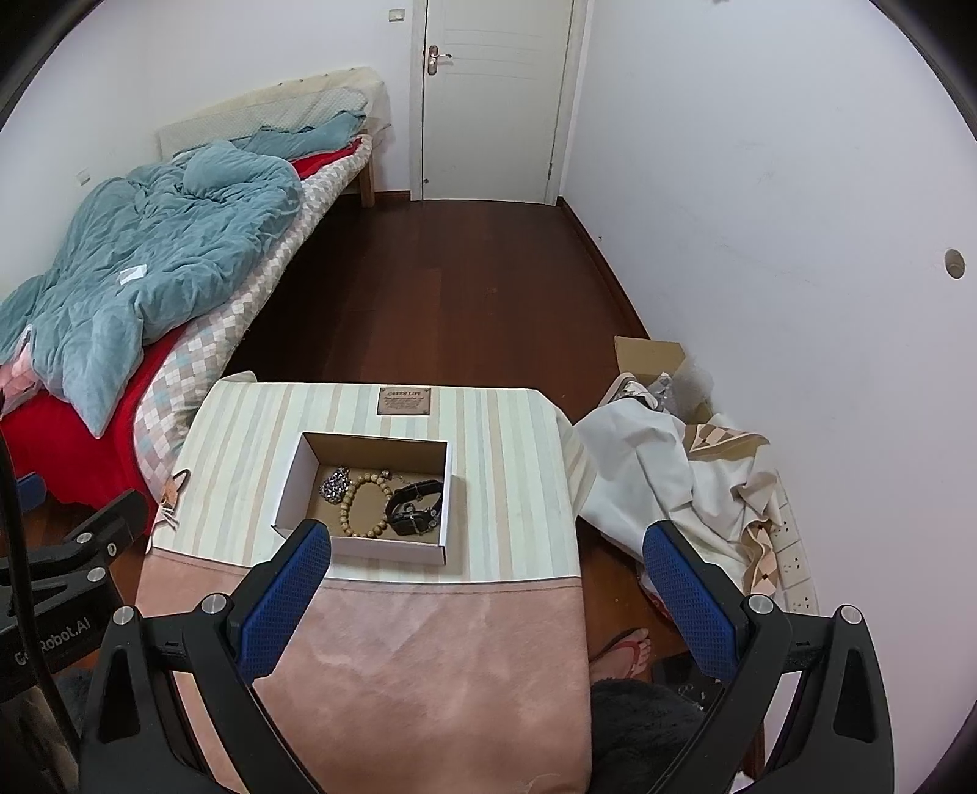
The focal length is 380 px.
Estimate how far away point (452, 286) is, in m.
1.49
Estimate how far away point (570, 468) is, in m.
0.57
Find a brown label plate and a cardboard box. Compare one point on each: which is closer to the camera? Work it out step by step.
Brown label plate: pixel (398, 400), depth ≈ 52.9 cm
Cardboard box: pixel (320, 453), depth ≈ 43.1 cm
Depths: 43.1 < 52.9
Closer: cardboard box
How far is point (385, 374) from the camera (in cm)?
115.4
